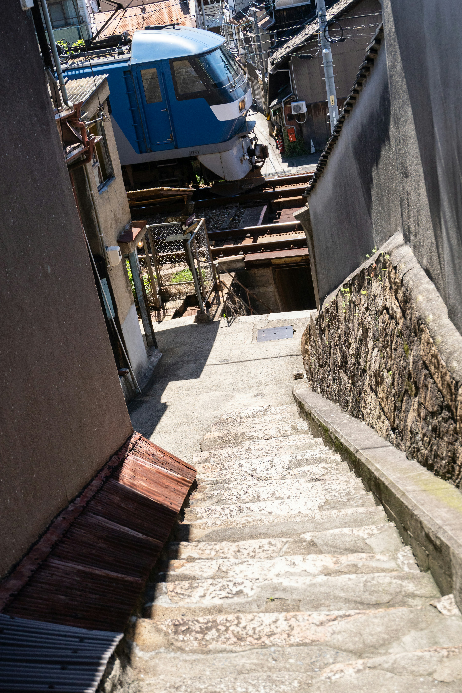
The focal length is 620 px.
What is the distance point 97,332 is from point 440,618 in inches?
111

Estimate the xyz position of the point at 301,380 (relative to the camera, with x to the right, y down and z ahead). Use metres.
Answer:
(1.13, 0.54, 9.93)

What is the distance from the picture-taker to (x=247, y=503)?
4.10 meters

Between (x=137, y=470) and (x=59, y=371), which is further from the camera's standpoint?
(x=137, y=470)

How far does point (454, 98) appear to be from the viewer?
2.58 m

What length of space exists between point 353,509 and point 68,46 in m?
16.8

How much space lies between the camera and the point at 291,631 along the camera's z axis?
2.36m

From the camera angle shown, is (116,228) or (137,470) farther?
(116,228)

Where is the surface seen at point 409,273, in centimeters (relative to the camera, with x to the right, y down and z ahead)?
(102, -42, 354)

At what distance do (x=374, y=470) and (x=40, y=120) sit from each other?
9.47 ft

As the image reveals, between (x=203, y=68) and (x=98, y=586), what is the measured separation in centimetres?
1636

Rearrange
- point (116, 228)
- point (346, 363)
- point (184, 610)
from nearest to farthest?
1. point (184, 610)
2. point (346, 363)
3. point (116, 228)

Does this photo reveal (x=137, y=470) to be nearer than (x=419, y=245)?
No

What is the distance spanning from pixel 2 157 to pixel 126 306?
7.54 meters

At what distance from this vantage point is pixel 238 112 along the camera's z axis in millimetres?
17765

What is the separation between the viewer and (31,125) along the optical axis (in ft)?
11.6

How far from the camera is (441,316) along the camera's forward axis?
121 inches

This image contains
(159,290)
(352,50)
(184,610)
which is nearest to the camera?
(184,610)

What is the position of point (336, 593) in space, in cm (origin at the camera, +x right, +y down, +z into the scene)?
(45, 106, 266)

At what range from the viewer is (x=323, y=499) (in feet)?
12.8

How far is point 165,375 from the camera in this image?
1120cm

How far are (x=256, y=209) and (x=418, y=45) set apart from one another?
1557cm

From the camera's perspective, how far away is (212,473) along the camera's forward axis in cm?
516
